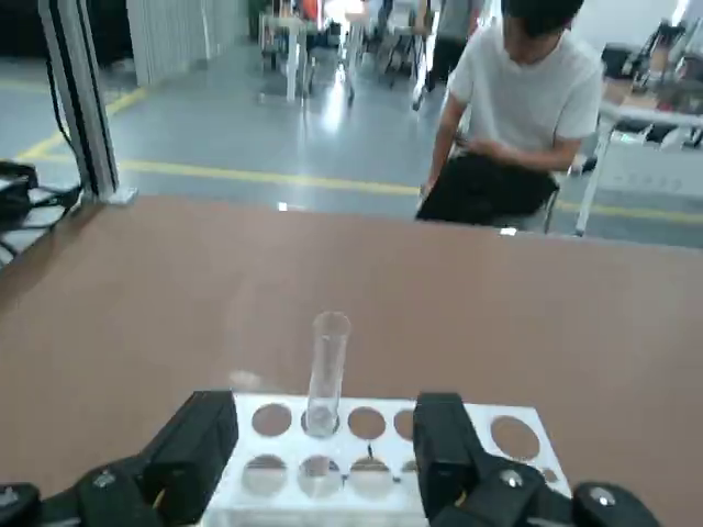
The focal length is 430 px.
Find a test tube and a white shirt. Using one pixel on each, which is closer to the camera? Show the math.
Test tube: pixel (326, 370), depth ≈ 21.7 cm
White shirt: pixel (517, 104), depth ≈ 134.3 cm
Comparison: 21.7 < 134.3
Closer to the camera: test tube
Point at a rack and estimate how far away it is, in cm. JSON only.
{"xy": [500, 435], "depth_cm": 26.4}
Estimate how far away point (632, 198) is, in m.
3.148
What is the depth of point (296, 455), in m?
0.232
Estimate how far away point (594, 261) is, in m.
0.664
